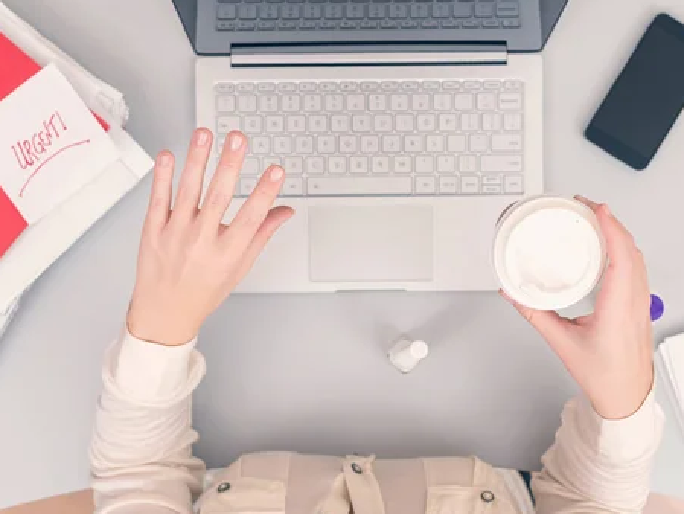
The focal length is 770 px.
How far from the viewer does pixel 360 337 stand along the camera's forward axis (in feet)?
2.99

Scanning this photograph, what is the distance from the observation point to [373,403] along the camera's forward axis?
913 mm

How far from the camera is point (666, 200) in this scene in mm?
905

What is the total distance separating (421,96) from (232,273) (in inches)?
12.2

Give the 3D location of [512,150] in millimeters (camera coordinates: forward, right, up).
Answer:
(883, 196, 123)

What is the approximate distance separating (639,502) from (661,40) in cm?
53

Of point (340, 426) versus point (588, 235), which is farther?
point (340, 426)

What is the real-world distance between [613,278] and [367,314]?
0.32 m

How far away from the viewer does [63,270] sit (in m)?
0.91

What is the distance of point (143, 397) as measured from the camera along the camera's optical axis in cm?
78

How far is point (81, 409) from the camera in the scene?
0.91 metres

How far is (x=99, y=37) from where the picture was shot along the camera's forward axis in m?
0.92

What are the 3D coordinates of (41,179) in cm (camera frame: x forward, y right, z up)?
(86, -33, 9)

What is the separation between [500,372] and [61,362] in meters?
0.51

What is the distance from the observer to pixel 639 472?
79cm

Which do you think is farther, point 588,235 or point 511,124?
point 511,124

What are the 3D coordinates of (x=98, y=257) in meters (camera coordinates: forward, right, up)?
(0.91, -0.29, 0.00)

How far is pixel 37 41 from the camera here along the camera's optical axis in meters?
0.88

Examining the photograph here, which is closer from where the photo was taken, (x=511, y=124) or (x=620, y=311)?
(x=620, y=311)

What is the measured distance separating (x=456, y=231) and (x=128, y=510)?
0.47 meters

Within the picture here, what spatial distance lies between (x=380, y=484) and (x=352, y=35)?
0.50 m
